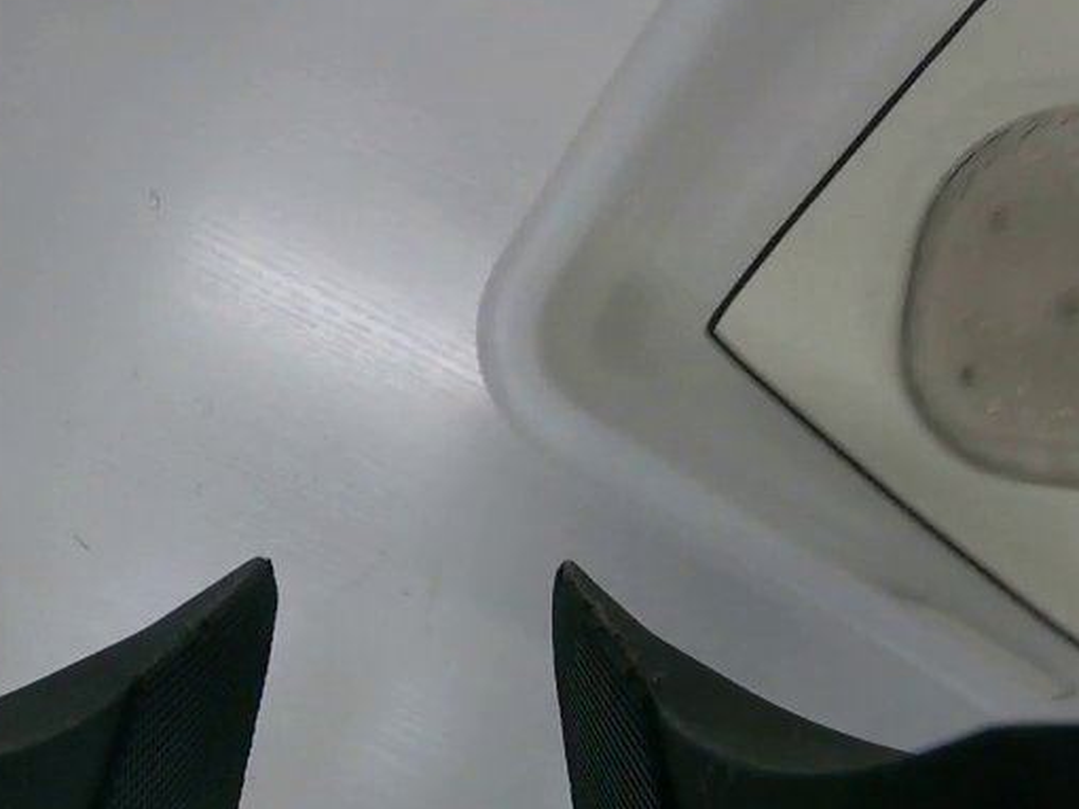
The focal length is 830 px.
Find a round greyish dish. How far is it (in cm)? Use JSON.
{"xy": [1014, 282], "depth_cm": 33.6}
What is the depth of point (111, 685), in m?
0.089
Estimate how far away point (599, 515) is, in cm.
37.7
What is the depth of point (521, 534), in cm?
38.3
